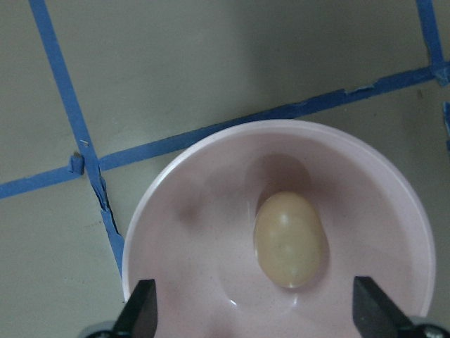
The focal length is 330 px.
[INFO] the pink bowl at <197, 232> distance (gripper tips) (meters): 0.06
